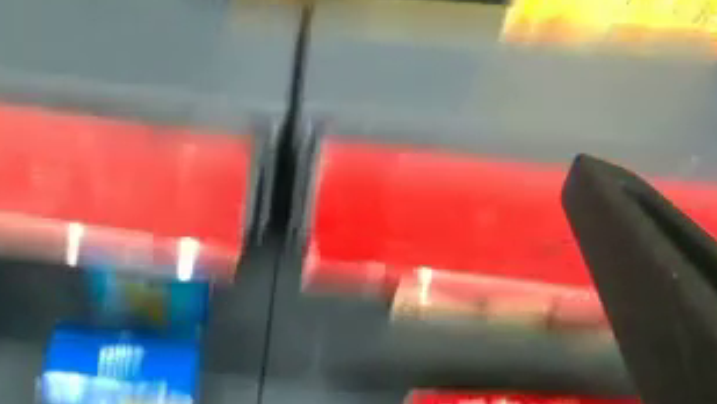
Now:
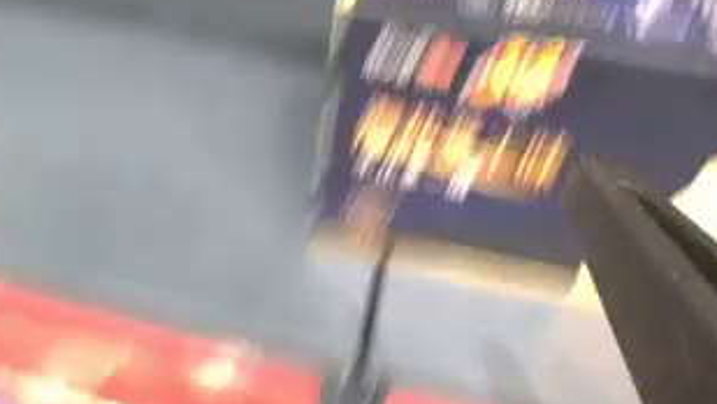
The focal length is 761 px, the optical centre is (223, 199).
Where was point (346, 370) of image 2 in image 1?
[277, 131]
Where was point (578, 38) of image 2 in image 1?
out of view
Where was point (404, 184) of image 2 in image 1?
out of view
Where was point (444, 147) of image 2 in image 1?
out of view
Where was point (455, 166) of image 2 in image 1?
out of view
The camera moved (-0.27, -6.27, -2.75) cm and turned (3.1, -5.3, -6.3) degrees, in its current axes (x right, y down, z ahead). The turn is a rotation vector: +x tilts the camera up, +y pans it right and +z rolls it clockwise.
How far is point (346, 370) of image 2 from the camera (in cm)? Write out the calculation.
Match in image 1: (277, 131)
Lens distortion: small
Without the rotation = (277, 131) rotated by (-3.1, 5.3, 6.3) degrees = (353, 182)
Shift in y = 182 − 370 = -188 px
Pixels from centre = 182 − 199 = -17 px
Depth = (focal length × move down − pixels from centre × move ahead) ÷ shift = (761 × (-6.27) − (-17) × (-2.75)) ÷ (-188) = (-4771.47 − 46.75) ÷ (-188) = -4818.22 ÷ (-188) = 25.6 cm
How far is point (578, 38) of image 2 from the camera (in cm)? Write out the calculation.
Match in image 1: out of view, so can't triangulate
Depth ≈ 19.6 cm
